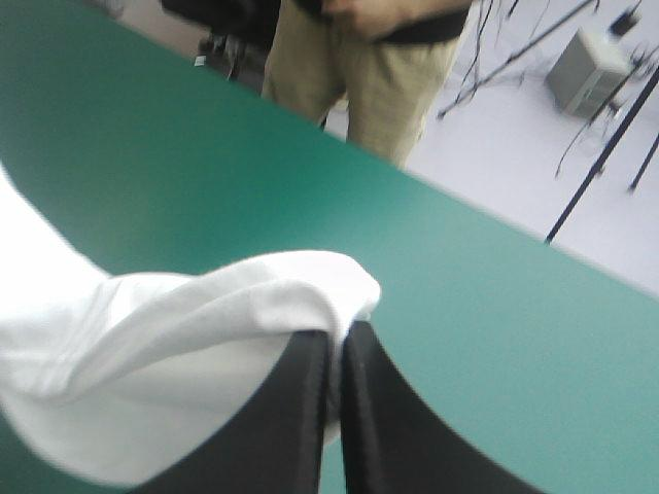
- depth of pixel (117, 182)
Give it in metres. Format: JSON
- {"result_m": 0.648}
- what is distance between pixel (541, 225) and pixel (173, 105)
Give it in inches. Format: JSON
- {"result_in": 61.0}
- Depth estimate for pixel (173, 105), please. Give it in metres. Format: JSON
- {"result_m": 0.768}
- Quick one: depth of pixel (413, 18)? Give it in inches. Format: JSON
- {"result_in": 33.0}
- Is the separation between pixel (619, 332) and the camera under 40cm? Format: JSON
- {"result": false}
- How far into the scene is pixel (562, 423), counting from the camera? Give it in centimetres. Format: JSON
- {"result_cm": 56.0}
